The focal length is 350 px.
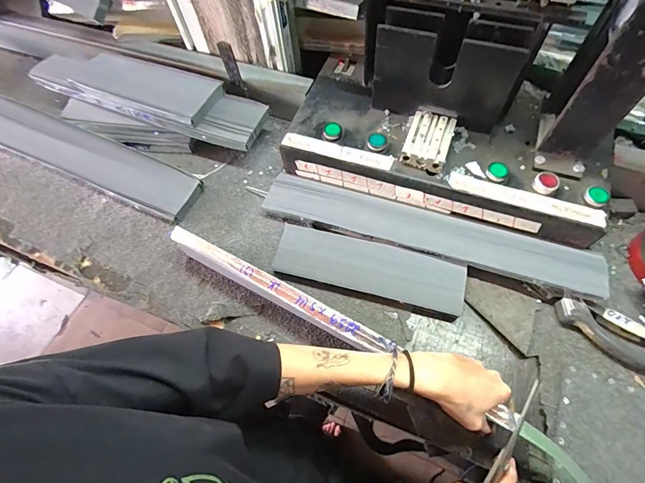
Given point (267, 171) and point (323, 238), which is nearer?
point (323, 238)

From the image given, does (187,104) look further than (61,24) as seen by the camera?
No

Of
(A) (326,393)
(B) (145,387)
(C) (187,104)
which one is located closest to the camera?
(B) (145,387)

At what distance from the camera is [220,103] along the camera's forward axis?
1.972 ft

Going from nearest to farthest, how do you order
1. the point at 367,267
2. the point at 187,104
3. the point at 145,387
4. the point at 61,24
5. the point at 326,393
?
the point at 145,387 → the point at 326,393 → the point at 367,267 → the point at 187,104 → the point at 61,24

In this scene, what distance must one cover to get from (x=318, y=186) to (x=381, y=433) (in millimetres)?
758

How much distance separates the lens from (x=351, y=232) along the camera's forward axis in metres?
0.526

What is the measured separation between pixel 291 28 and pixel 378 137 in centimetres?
24.8

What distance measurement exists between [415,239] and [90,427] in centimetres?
41.5

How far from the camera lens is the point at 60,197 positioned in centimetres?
59.3

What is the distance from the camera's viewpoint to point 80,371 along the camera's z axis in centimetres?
26.5

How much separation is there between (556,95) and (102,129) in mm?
729

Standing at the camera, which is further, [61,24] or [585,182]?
[61,24]

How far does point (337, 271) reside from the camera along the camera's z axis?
510 mm

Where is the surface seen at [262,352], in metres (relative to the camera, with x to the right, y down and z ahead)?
(-0.062, 0.115, 0.369)

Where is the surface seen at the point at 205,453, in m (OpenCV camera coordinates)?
(-0.087, 0.157, 0.263)

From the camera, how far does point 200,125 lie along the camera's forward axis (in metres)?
0.577

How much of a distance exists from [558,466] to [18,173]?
35.66 inches

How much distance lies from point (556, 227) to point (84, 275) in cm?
67.2

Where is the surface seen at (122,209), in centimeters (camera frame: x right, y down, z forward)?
(-32.9, -5.2, 58.2)

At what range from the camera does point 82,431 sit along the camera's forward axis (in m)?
0.226

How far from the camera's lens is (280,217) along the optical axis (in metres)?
0.567

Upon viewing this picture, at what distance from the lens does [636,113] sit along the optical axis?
0.558 m
